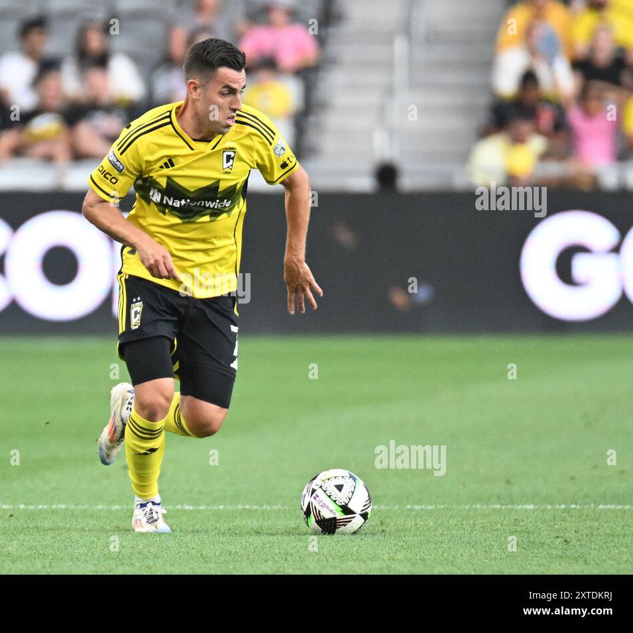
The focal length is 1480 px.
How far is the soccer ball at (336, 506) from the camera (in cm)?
666.8
